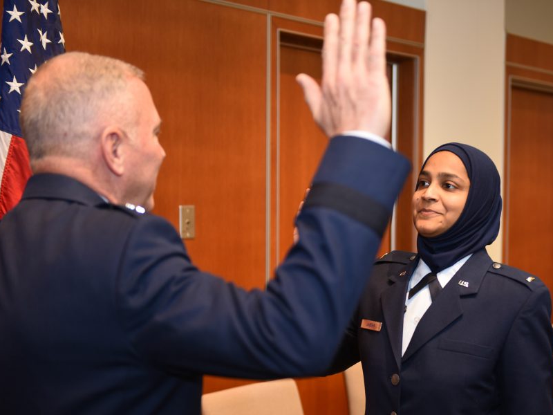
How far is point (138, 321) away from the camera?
0.84 meters

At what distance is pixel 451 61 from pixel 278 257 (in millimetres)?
1946

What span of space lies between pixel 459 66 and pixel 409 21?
564 mm

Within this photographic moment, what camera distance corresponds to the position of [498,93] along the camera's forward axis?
15.2 feet

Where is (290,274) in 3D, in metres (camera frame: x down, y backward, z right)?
(0.09, -0.82, 0.02)

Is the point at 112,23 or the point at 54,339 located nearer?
the point at 54,339

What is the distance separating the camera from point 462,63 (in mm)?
4385

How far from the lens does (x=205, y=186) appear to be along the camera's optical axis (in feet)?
10.7

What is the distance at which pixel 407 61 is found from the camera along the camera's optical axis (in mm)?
4190

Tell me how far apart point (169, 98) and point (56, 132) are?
2187mm

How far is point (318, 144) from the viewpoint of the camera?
3.89m

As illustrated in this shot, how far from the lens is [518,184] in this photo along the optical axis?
517cm

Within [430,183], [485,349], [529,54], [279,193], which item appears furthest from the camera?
[529,54]

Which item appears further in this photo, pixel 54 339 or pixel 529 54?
pixel 529 54

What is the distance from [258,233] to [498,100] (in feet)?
7.66

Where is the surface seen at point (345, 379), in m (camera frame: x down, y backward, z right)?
(0.80, -2.86, 0.32)

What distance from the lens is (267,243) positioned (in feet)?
11.6

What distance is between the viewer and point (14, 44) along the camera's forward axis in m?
2.27

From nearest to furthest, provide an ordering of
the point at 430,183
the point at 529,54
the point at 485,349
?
the point at 485,349 → the point at 430,183 → the point at 529,54

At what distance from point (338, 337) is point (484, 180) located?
137cm

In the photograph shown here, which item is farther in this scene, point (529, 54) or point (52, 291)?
point (529, 54)

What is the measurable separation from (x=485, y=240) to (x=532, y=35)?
11.7 ft

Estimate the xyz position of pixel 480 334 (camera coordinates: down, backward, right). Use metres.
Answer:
(0.37, -1.78, 0.59)
